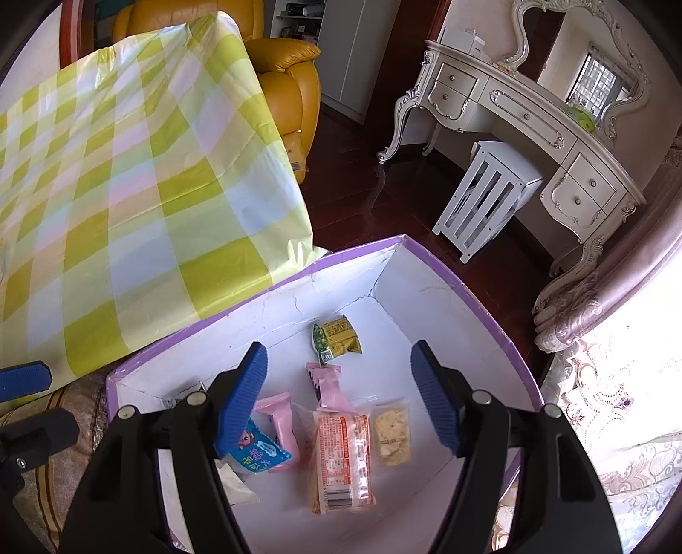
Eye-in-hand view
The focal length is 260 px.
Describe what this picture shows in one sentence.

A gripper is held over an open white box with purple edges containing several small packets, in a room with furniture and a checked cover.

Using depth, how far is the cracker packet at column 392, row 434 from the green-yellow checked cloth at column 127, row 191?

14.4 in

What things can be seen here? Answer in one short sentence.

There are small packets, an open box, a checked cover, an armchair, a slatted stool, a dressing table with a mirror, and a curtain.

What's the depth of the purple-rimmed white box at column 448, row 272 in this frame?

9.5 in

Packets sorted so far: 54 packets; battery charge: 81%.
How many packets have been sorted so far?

54 packets

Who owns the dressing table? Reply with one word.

Unknown

